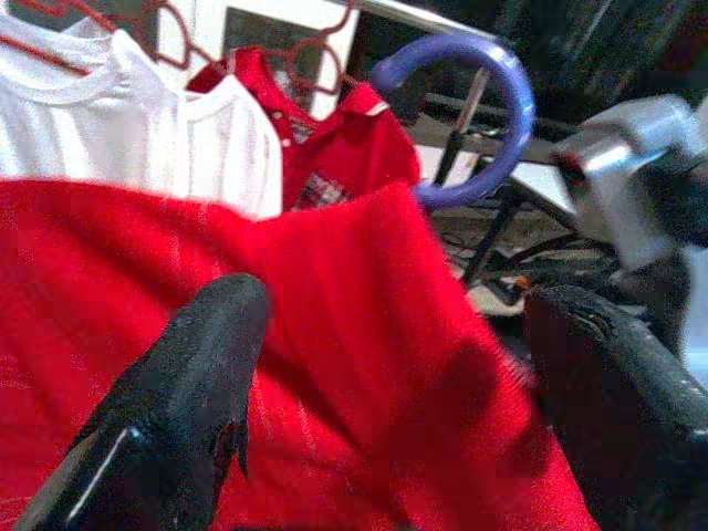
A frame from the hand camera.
| depth to the surface at (623, 312) | 3 inches |
| the surface at (326, 269) depth (from camera) | 5 inches |
| the surface at (122, 398) → the surface at (500, 378) length | 3 inches |
| the surface at (242, 280) depth estimate | 4 inches |
| farther object (the surface at (373, 172) | the surface at (503, 405)) | the surface at (373, 172) |
| extra depth of the surface at (500, 378) over the surface at (122, 398) | 2 inches |
